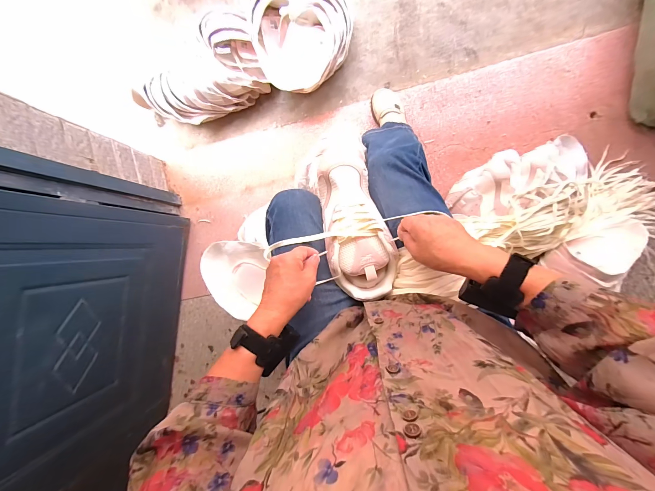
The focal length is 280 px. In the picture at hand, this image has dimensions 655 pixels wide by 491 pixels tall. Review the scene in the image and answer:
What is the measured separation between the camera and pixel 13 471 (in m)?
0.52

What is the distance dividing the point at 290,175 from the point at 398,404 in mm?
794

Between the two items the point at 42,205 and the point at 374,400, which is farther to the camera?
the point at 42,205

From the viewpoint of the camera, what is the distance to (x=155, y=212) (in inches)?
33.27

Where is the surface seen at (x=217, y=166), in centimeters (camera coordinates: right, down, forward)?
(-38.1, -27.1, 97.0)

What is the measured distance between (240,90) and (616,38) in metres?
1.11

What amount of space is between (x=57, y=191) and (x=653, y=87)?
4.605 feet

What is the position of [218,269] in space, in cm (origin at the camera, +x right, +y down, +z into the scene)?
(-25.4, 5.7, 65.3)

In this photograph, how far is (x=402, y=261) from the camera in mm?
437

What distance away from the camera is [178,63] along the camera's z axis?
0.84 m

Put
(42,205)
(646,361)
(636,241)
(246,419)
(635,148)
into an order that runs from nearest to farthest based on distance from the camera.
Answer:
1. (646,361)
2. (246,419)
3. (42,205)
4. (636,241)
5. (635,148)

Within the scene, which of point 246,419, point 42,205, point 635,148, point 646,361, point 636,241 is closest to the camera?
point 646,361

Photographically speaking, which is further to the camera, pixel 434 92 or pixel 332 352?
pixel 434 92

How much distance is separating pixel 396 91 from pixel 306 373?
876 mm

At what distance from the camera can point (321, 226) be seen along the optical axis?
46.4 cm

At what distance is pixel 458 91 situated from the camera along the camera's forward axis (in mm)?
852

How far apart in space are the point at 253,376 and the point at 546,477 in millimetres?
259

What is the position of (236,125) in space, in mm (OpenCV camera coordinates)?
(-321, -423, 994)

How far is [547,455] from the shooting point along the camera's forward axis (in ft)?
0.52

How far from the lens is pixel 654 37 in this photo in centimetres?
66.7

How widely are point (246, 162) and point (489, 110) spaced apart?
776 millimetres

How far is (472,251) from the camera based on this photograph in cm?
31.7

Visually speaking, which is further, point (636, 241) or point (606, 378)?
point (636, 241)
